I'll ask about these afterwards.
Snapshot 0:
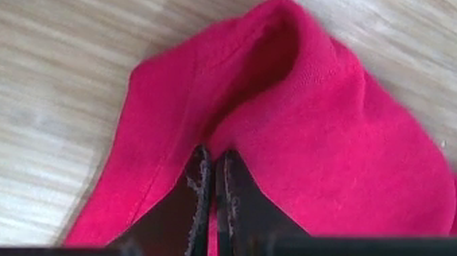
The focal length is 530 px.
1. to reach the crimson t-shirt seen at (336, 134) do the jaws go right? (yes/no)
Yes.
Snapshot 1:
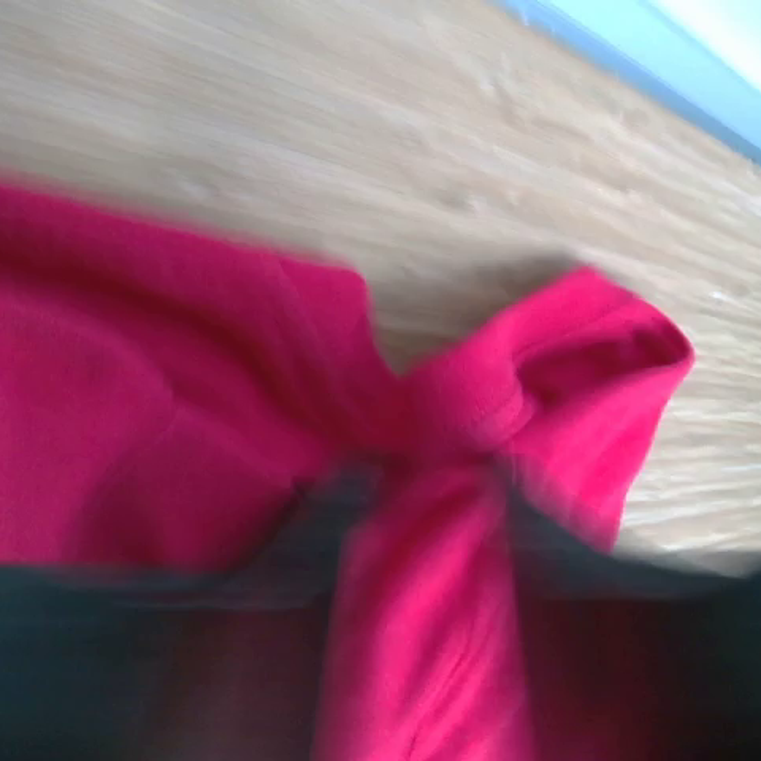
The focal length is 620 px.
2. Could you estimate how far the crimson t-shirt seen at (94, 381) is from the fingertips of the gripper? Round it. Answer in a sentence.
It's 3 inches.
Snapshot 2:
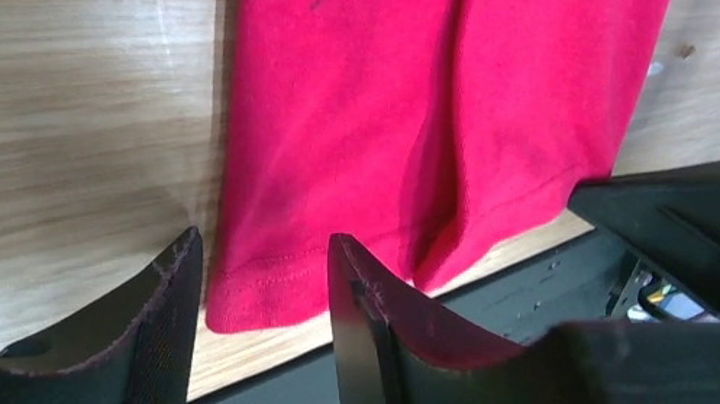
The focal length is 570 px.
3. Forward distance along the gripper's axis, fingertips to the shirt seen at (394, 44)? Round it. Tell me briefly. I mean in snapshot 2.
Approximately 2 inches.
